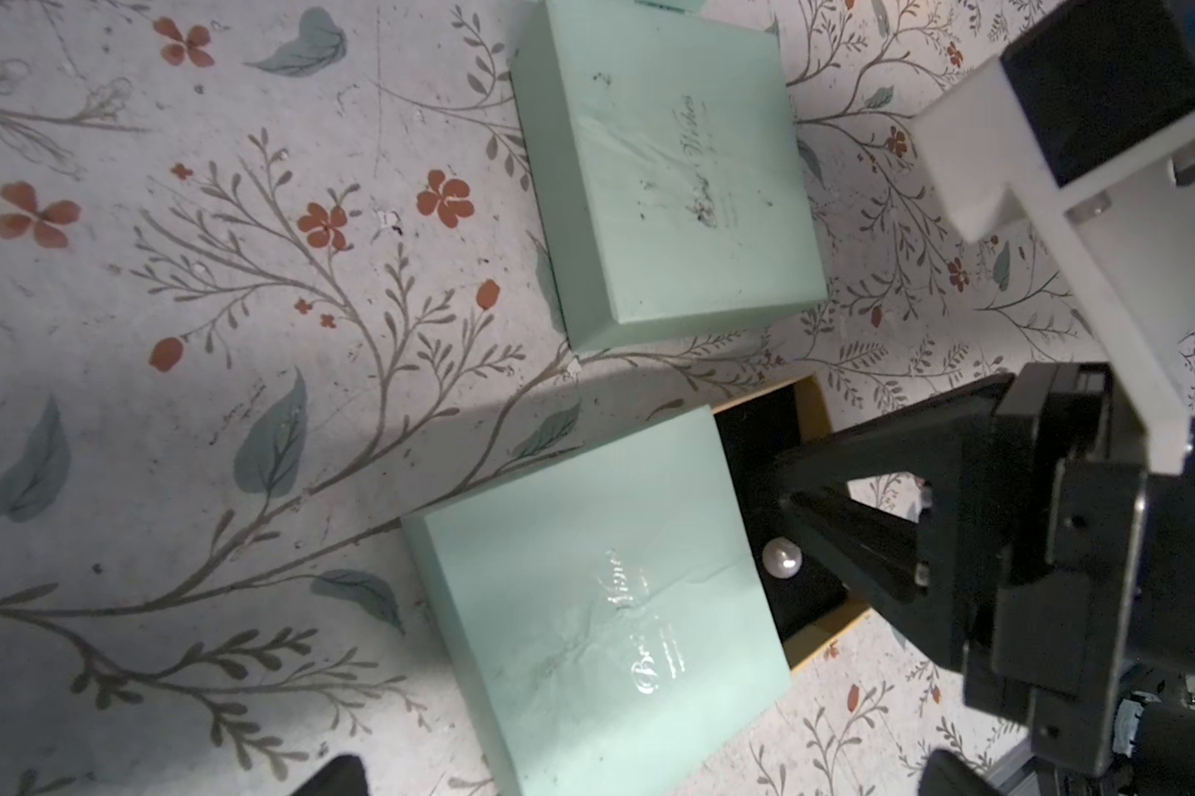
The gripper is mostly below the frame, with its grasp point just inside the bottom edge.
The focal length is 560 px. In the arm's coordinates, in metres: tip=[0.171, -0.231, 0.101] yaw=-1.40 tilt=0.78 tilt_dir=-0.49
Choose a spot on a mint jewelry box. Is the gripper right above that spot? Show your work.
Mint jewelry box: pixel (602, 623)
Spot straight below the gripper: (531, 706)
Error right in the picture ≈ 0.019 m
Error up in the picture ≈ 0.017 m
Picture right, in the arm's axes = (cos(yaw), sin(yaw)) = (cos(-1.40), sin(-1.40)) = (0.170, -0.985)
Picture up, in the arm's axes = (-sin(yaw), cos(yaw)) = (0.985, 0.170)
Move = error right · picture right + error up · picture up = 0.019 · (0.170, -0.985) + 0.017 · (0.985, 0.170) = (0.020, -0.016) m
Goal = tip + move = (0.171, -0.231) + (0.020, -0.016) = (0.191, -0.247) m
Distance to move = √(0.020² + (-0.016)²) = 0.026 m
Lined up (within 0.02 m)? 0.026 ≥ 0.02, so no
